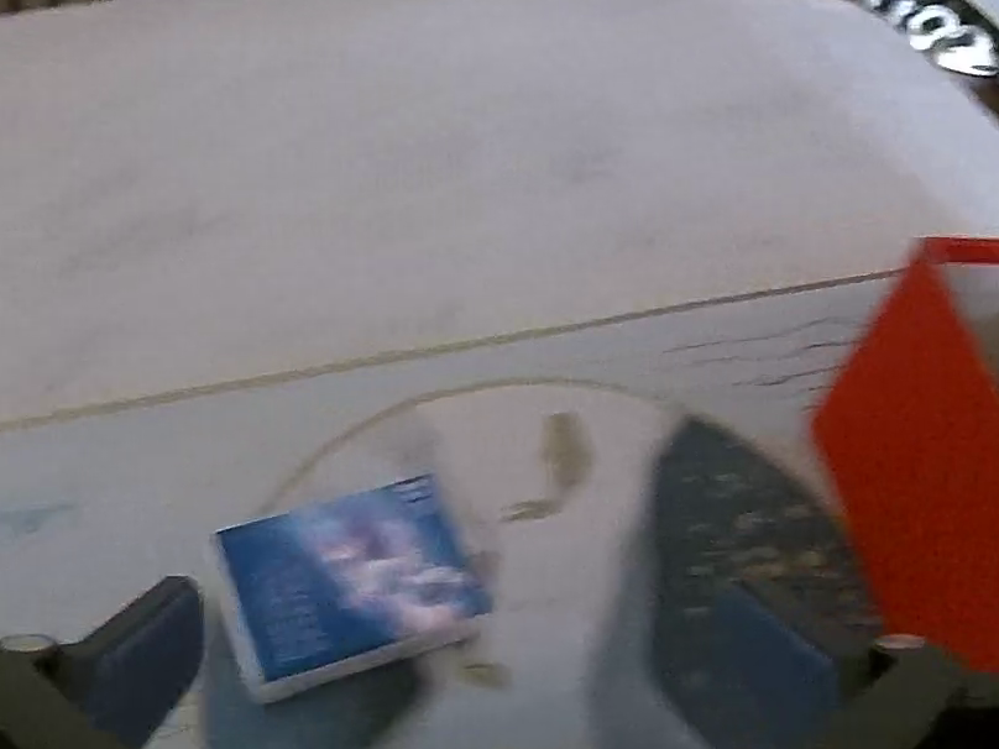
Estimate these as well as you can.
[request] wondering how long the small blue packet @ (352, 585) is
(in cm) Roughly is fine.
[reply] The true length of the small blue packet @ (352, 585), not its pixel size, is 8 cm.
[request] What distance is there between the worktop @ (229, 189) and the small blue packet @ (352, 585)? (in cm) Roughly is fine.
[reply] As the crow flies, the worktop @ (229, 189) to the small blue packet @ (352, 585) is 22 cm.
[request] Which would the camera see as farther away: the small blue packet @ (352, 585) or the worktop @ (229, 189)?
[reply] Between the worktop @ (229, 189) and the small blue packet @ (352, 585), the one that lies farther from the camera is the worktop.
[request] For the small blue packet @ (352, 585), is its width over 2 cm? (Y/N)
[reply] Y
